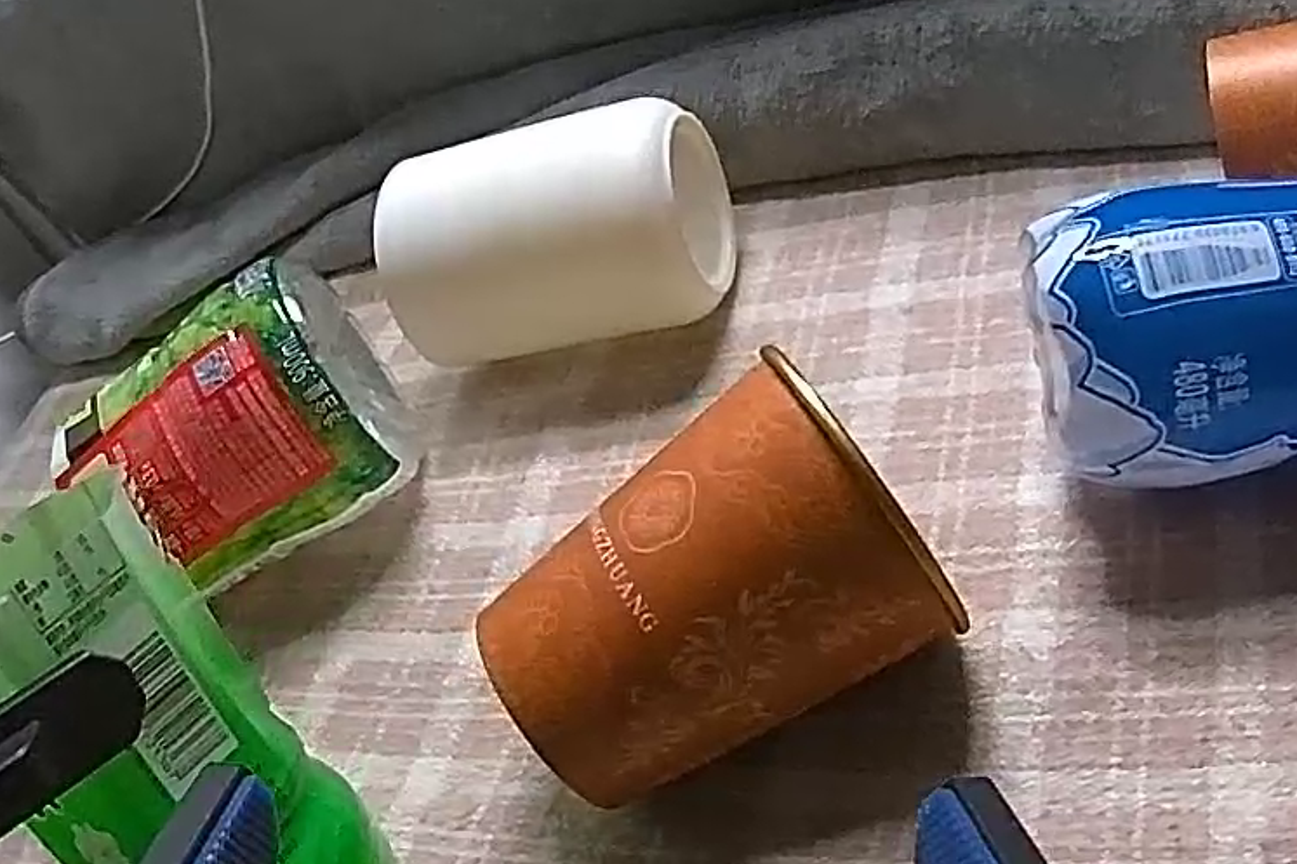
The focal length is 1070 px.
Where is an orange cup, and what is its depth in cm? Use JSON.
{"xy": [750, 576], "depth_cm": 19.2}
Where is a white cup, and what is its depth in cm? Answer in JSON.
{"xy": [565, 230], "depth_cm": 29.8}
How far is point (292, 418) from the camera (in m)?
0.289
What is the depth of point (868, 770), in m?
0.215
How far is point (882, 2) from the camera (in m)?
0.315
